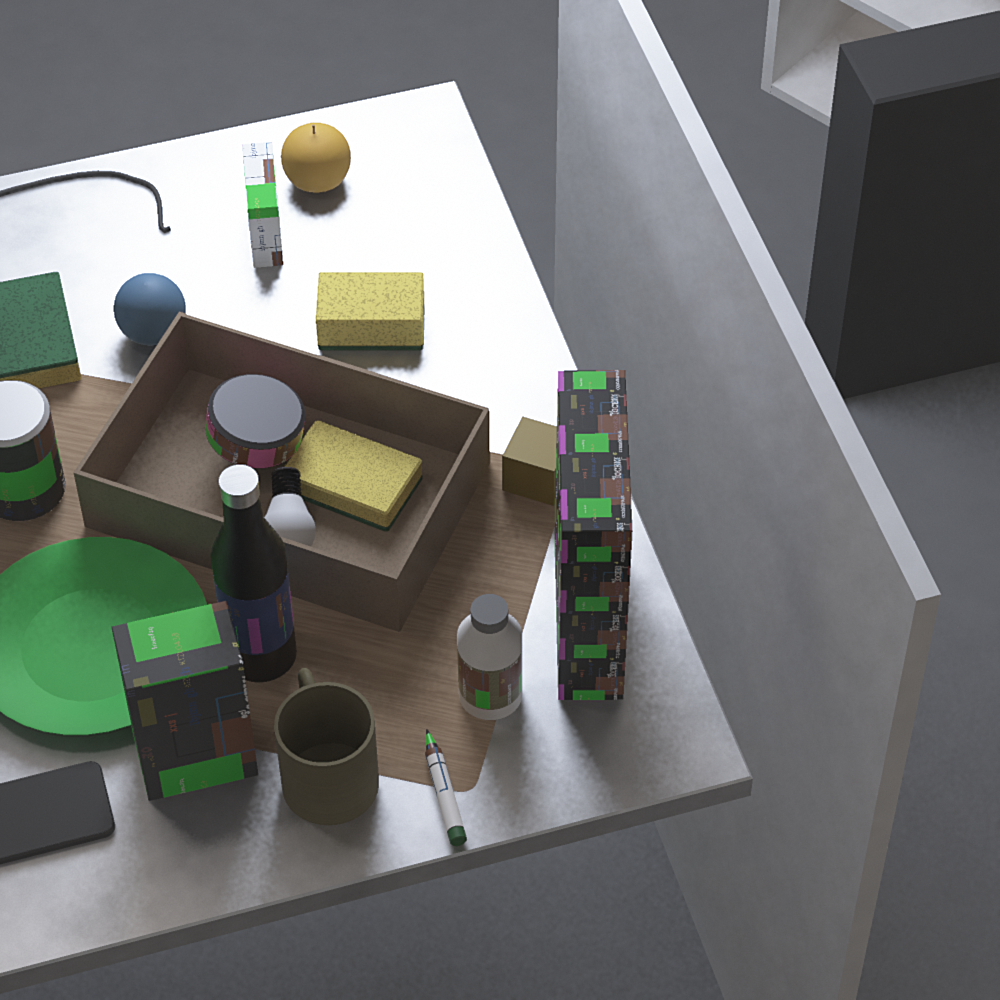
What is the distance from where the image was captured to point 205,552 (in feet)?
7.432

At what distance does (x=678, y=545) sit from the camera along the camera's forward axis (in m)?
2.682

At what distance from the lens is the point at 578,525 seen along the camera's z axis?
2020 mm

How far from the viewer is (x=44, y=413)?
224.9 centimetres

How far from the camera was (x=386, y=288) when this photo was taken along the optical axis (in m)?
2.431

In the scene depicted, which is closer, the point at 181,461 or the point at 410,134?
the point at 181,461

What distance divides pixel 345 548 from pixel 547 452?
0.635ft

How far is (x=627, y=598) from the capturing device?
2085 millimetres

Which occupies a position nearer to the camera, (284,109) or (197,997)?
(197,997)

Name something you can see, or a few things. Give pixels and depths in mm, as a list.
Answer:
- bottle (490,659): 2118 mm
- plate (74,629): 2238 mm

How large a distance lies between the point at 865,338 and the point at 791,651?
1.133 m

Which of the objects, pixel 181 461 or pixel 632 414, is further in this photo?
pixel 632 414

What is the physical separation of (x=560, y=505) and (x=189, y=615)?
11.80 inches

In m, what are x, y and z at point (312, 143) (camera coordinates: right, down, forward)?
(-0.178, -0.339, 2.521)

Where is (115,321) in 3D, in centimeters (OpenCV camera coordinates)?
(-35.7, -16.6, 246.3)

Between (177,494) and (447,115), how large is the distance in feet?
1.759

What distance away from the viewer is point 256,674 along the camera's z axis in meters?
2.199

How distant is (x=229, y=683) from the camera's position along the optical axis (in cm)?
204.2
